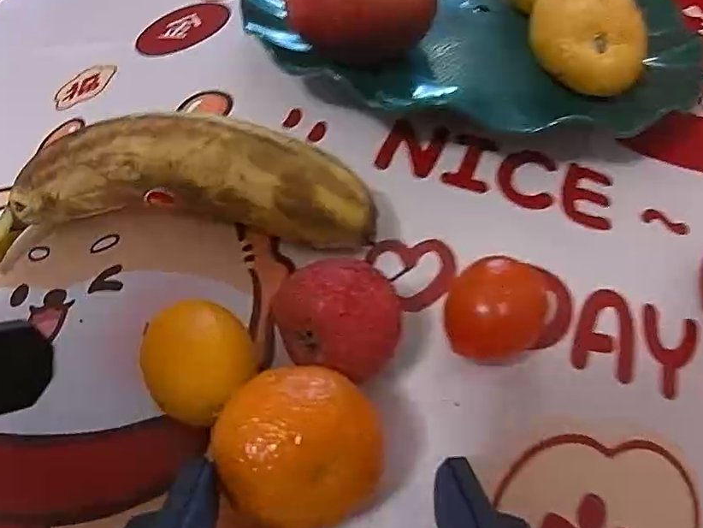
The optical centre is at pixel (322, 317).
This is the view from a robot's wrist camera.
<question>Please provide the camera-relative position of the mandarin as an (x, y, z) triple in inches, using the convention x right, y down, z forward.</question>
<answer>(-0.2, 1.0, 4.3)</answer>
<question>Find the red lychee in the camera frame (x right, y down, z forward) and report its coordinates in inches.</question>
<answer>(0.1, -0.1, 5.0)</answer>
